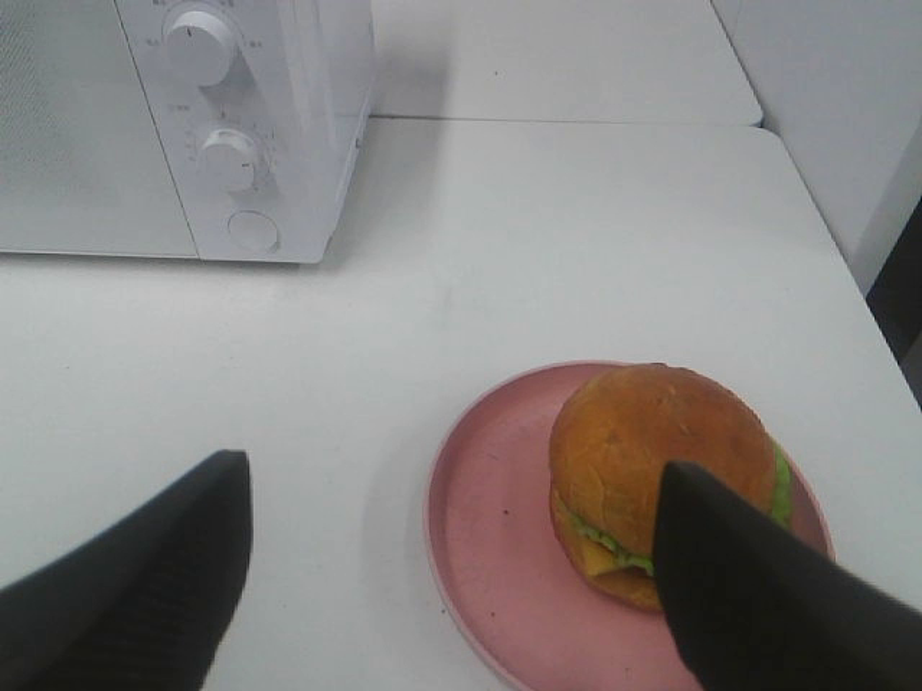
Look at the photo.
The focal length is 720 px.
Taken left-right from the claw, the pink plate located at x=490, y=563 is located 1.9 centimeters right.
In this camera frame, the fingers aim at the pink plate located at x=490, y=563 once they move down.
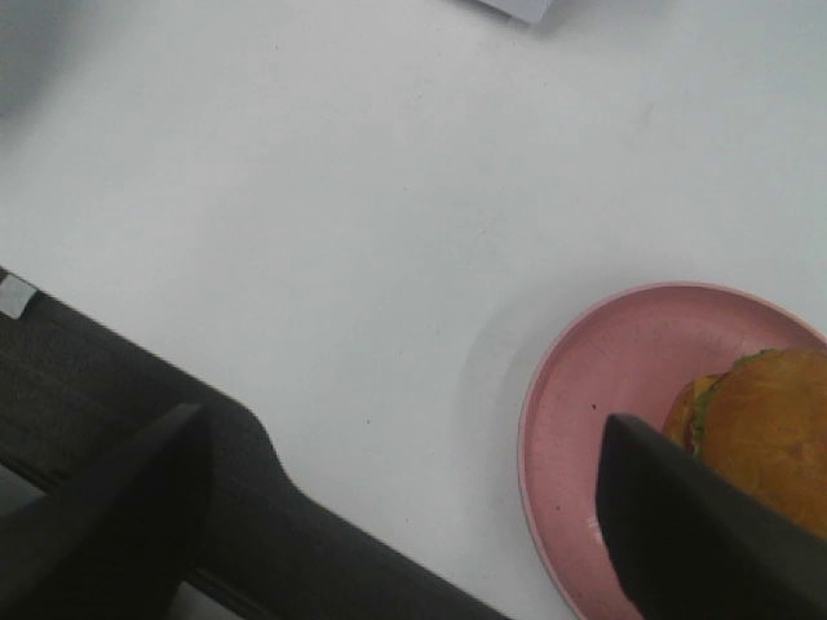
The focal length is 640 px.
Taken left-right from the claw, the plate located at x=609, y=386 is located 11.6 centimeters right.
